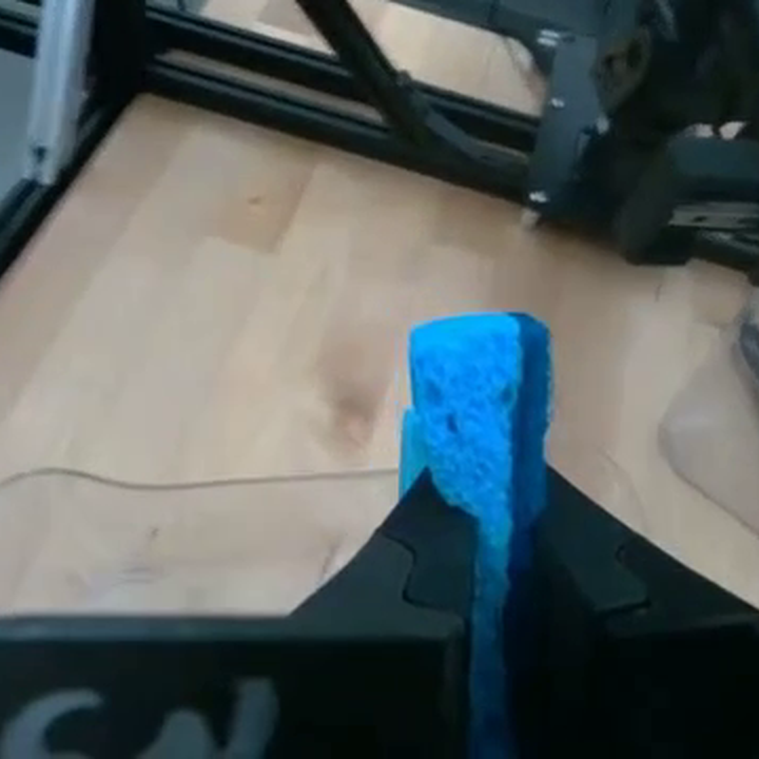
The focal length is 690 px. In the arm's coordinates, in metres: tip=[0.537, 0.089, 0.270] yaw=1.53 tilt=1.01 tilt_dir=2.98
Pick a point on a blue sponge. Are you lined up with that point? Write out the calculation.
Blue sponge: pixel (473, 431)
Going straight down, the gripper lands at: (479, 491)
Offset right in the picture: about -0.008 m
Offset up in the picture: about -0.005 m (measured in the arm's xy plane; from this camera angle, the point appears above the landing spot)
Picture right, in the arm's axes = (cos(yaw), sin(yaw)) = (cos(1.53), sin(1.53)) = (0.041, 0.999)
Picture up, in the arm's axes = (-sin(yaw), cos(yaw)) = (-0.999, 0.041)
Move = offset right * picture right + offset up * picture up = -0.008 * (0.041, 0.999) + (-0.005) * (-0.999, 0.041) = (0.005, -0.008) m
New position = tip + move = (0.537, 0.089) + (0.005, -0.008) = (0.542, 0.081) m
Length of the move = sqrt(0.005^2 + (-0.008)^2) = 0.009 m
Lined up (within 0.02 m)? 0.009 < 0.02, so yes
